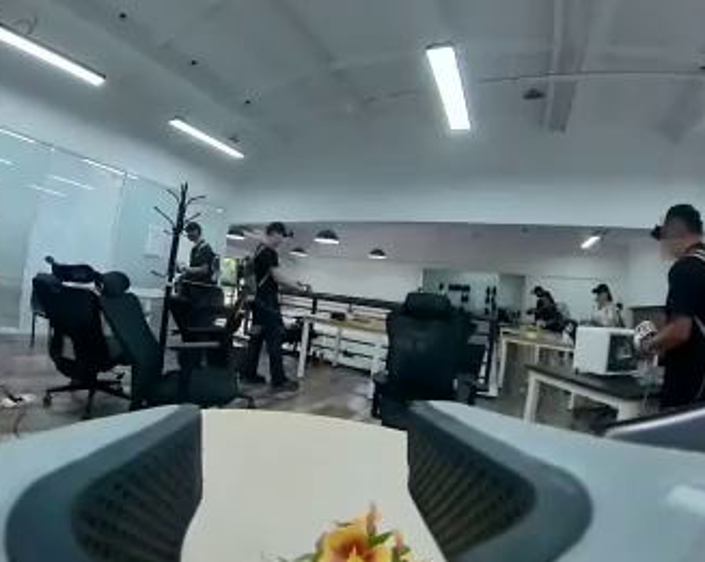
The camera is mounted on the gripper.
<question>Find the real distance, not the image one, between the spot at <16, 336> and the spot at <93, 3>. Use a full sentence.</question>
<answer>The distance separating the spot at <16, 336> and the spot at <93, 3> is roughly 3.89m.</answer>
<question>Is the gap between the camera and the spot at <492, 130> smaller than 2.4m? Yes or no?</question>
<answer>no</answer>
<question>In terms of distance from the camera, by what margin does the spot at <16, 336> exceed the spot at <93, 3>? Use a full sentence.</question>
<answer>From the camera, the spot at <16, 336> is more distant than the spot at <93, 3> by 0.61m.</answer>
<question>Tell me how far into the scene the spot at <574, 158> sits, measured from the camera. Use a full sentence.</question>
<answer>Looking through the camera, the spot at <574, 158> is about 3.52m away.</answer>
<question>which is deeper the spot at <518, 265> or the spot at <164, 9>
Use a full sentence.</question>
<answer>As for the spot at <518, 265> and the spot at <164, 9>, the farther away is the spot at <518, 265>.</answer>
